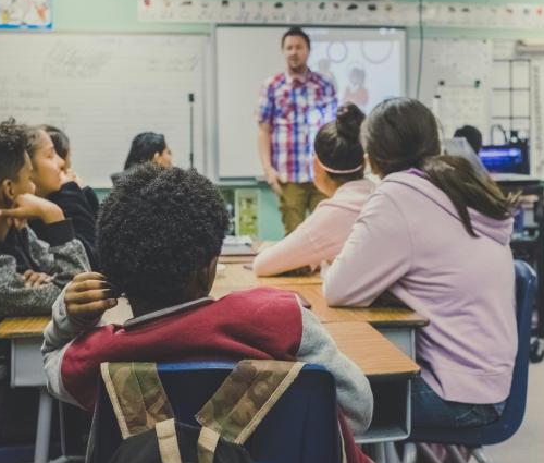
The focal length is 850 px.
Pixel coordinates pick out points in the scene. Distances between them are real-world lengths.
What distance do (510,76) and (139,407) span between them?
5995 mm

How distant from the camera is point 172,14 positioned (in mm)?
6098

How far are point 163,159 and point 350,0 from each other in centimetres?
289

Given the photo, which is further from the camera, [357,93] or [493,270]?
[357,93]

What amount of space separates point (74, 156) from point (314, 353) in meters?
5.17

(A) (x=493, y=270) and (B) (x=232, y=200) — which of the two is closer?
(A) (x=493, y=270)

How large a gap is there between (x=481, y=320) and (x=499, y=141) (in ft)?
15.7

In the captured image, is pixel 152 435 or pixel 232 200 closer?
pixel 152 435

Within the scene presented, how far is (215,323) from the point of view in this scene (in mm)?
1081

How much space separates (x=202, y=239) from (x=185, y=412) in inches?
8.9

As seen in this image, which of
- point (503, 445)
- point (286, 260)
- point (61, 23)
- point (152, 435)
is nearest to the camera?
point (152, 435)

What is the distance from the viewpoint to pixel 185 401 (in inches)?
41.1

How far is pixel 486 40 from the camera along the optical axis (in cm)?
645

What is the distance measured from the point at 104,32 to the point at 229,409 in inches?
212

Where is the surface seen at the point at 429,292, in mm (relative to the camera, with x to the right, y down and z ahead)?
(372, 144, 1996)

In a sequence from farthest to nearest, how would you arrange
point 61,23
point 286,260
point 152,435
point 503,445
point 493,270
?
point 61,23
point 503,445
point 286,260
point 493,270
point 152,435

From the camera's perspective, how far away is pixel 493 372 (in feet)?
6.34

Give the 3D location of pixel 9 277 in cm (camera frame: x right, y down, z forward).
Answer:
(-58, 10, 190)

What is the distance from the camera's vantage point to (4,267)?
6.23 ft

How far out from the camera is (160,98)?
240 inches

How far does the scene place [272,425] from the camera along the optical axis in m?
1.04

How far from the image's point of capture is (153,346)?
1.07 metres

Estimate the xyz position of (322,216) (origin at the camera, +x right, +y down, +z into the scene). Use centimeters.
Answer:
(15, -5, 251)
